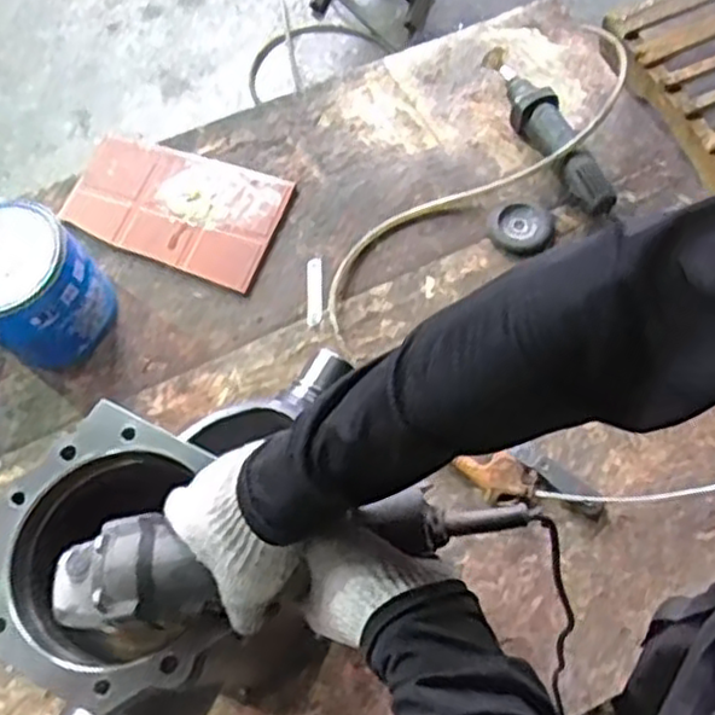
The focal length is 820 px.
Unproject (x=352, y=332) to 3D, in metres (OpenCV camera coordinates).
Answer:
(-0.003, -0.034, 1.085)

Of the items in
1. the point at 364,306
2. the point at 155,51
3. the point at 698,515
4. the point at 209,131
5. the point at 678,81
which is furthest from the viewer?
the point at 155,51

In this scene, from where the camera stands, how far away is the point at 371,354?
1.070m

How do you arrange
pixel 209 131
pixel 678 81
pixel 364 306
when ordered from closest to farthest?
pixel 364 306, pixel 209 131, pixel 678 81

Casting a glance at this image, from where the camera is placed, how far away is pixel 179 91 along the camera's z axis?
2.044 metres

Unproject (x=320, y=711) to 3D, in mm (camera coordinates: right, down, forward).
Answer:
(-36, 392, 944)

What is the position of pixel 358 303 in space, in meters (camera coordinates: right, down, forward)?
(0.005, -0.074, 1.115)

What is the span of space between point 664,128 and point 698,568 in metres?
1.058

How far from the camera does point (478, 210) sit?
116.4cm

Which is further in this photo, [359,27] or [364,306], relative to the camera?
[359,27]

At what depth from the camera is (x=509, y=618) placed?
0.946 m

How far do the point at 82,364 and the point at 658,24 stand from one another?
1487 millimetres

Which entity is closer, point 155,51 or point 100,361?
point 100,361

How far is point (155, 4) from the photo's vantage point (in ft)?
7.097

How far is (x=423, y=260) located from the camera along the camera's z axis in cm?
113.6

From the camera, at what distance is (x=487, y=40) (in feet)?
4.266

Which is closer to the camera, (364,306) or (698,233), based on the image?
(698,233)

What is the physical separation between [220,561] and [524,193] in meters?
0.822

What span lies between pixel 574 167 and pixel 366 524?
0.772m

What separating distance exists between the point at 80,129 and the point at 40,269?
1.121m

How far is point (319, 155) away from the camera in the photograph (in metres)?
1.232

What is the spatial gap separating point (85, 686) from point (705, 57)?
68.98 inches

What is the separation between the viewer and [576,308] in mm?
338
